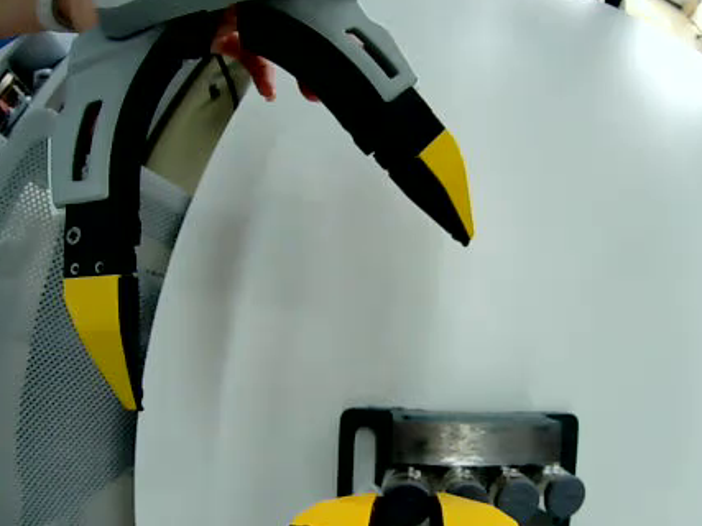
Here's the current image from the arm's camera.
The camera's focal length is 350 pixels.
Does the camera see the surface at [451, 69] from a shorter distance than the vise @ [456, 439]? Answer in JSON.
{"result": false}
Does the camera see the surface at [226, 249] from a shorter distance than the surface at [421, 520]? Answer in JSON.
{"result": false}
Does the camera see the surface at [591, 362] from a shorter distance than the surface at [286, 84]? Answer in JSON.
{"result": true}
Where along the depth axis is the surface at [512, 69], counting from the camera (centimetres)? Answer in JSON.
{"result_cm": 26.6}
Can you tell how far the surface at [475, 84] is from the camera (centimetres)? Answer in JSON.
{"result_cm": 25.9}
